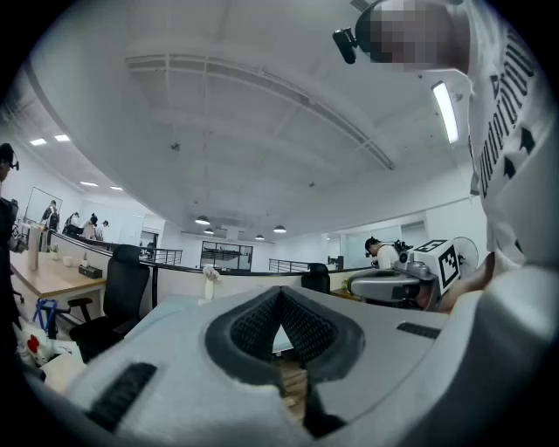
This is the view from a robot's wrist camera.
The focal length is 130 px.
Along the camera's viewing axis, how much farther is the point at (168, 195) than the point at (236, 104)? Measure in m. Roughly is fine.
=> 1.7m
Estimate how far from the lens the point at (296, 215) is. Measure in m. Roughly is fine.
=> 5.9m
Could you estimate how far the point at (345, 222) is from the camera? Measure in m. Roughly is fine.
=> 3.8m
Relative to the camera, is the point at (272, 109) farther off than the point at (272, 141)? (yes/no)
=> No
